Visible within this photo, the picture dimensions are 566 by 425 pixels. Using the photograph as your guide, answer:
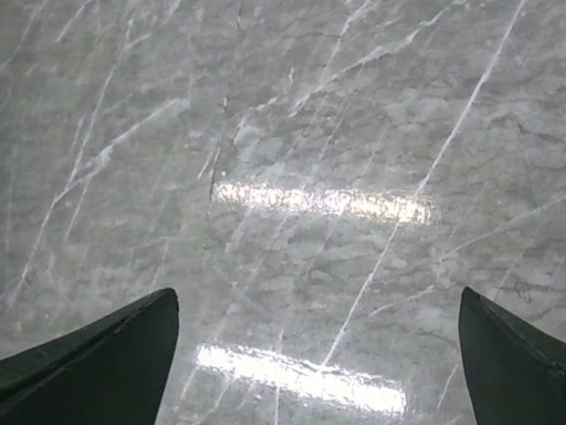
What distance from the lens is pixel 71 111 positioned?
47.4 centimetres

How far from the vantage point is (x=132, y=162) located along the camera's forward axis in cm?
43.4

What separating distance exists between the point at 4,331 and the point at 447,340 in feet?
1.291

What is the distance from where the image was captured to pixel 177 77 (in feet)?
1.397

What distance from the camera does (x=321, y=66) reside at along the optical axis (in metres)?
0.369

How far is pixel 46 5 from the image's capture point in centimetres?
50.7

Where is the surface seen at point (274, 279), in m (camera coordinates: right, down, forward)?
(-0.006, 0.048, 0.362)

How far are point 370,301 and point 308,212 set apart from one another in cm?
7.6

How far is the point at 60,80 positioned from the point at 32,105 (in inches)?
1.55

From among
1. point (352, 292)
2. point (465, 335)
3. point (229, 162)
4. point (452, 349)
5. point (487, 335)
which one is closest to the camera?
point (487, 335)

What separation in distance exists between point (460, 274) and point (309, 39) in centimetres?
20.1

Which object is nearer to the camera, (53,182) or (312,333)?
(312,333)

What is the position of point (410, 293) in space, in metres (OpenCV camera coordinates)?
(0.082, 0.052, 0.317)

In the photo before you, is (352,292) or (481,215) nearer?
(481,215)

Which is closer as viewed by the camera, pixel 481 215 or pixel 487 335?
pixel 487 335

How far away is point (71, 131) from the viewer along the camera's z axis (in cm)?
47.1

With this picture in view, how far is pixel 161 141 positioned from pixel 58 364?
345 millimetres

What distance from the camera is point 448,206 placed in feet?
1.031

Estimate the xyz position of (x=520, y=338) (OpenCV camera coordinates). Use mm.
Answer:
(49, 26, 99)

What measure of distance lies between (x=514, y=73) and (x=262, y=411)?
28.1 centimetres

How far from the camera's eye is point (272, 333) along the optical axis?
0.356 metres

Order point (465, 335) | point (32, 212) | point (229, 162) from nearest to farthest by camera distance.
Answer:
point (465, 335) → point (229, 162) → point (32, 212)

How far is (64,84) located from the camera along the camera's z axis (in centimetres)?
48.2
